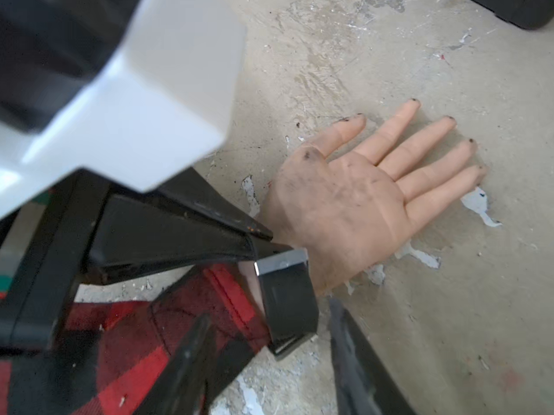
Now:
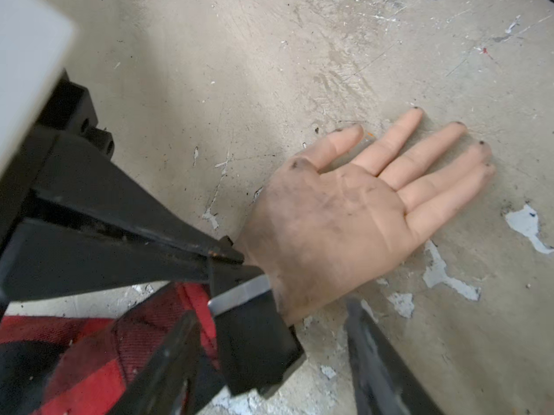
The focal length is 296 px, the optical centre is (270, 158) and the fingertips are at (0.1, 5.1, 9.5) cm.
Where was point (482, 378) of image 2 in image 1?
[442, 332]
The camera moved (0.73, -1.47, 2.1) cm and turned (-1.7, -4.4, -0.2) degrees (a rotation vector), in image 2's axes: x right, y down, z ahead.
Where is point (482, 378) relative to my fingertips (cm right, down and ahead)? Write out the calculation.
Same point in image 1: (442, 332)
Lens distortion: small
With the camera's turn undone = (442, 332) rotated by (1.7, 4.4, 0.2) degrees = (470, 329)
Shift in y = 329 - 378 = -49 px
Pixels from centre = 329 - 158 = 171 px
Depth = (focal length · move down - pixels from centre · move ahead) / shift = (296 · (-1.47) - 171 · 2.1) / (-49) = (-435.12 - 359.1) / (-49) = -794.22 / (-49) = 16.2 cm
Right of the camera ≈ 11.6 cm
Down from the camera ≈ 11.3 cm
Offset = (right, down, depth) - fingertips = (11.6, 11.3, 16.2) - (0.1, 5.1, 9.5) = (11.5, 6.2, 6.7) cm
Between the fingers? no
